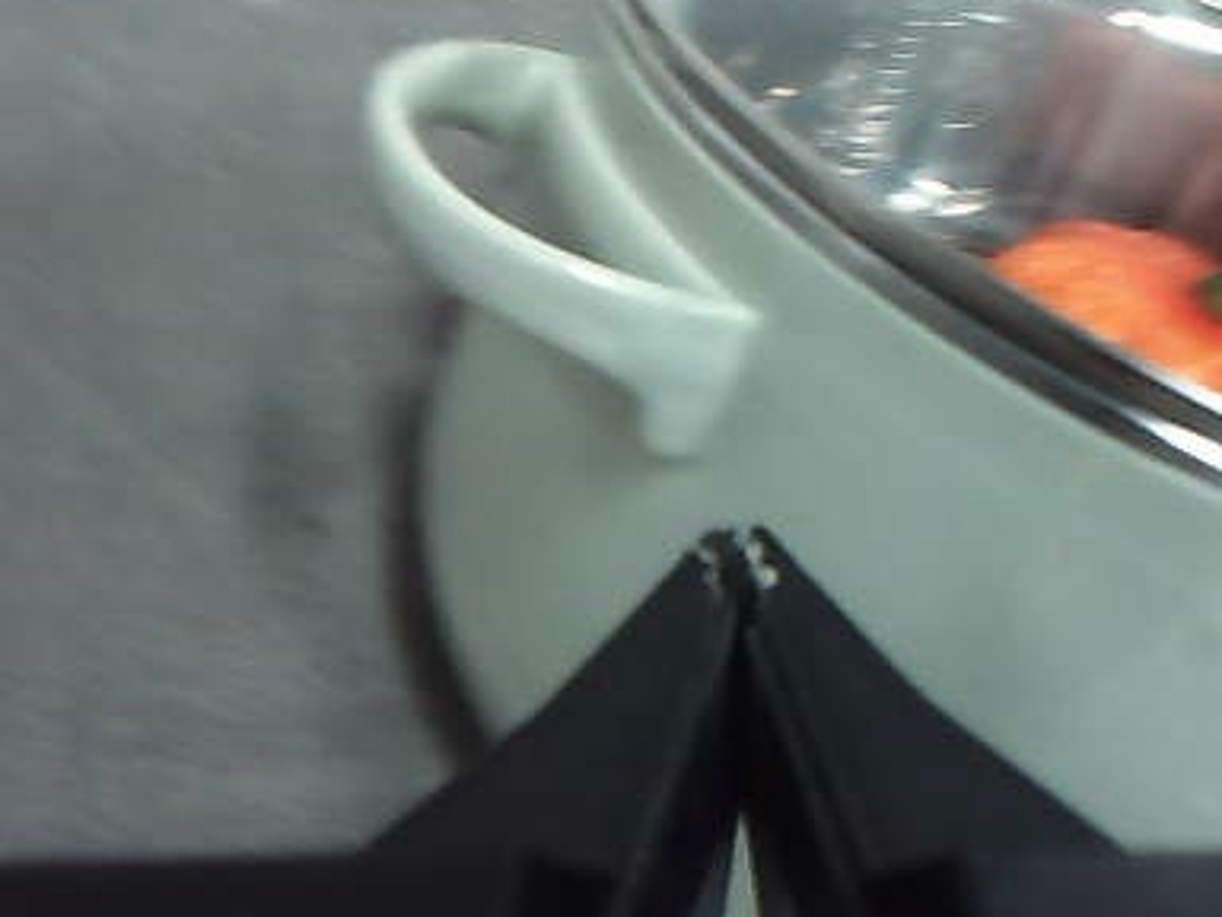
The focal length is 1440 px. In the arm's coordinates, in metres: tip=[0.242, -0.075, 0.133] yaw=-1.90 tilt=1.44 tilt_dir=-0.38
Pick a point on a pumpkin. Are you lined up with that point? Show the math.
Pumpkin: at (1191, 326)
Going straight down, the gripper lands: below the image
Offset right in the image ≈ 0.100 m
Offset up in the image ≈ 0.137 m
Image right, in the arm's axes = (cos(yaw), sin(yaw)) = (cos(-1.90), sin(-1.90)) = (-0.323, -0.946)
Image up, in the arm's axes = (-sin(yaw), cos(yaw)) = (0.946, -0.323)
Move = offset right × image right + offset up × image up = 0.100 × (-0.323, -0.946) + 0.137 × (0.946, -0.323) = (0.097, -0.139) m
New position = tip + move = (0.242, -0.075) + (0.097, -0.139) = (0.339, -0.214) m
Length of the move = √(0.097² + (-0.139)²) = 0.169 m
Lined up (within 0.02 m)? 0.169 ≥ 0.02, so no
